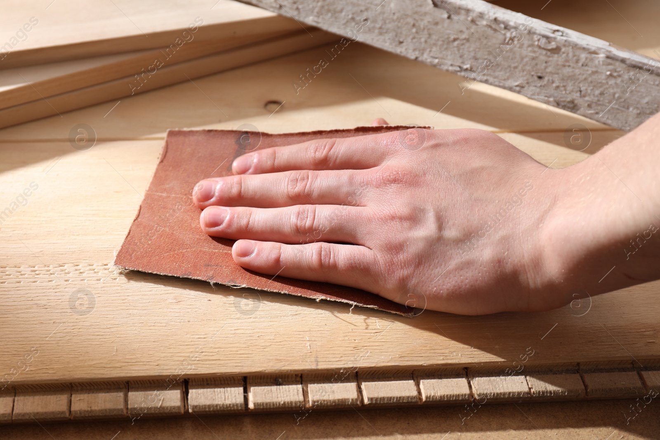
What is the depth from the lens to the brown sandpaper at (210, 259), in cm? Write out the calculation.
Edges: (114, 263), (402, 128)
Physical size parallel to the image plane ~ 15.5 cm
Size in the image = sqrt((402 - 114)**2 + (263 - 128)**2) = 318 px
Focal length ~ 1210 px
Depth = focal length * physical size / size in the image = 1210 * 15.5 / 318 = 59.0 cm
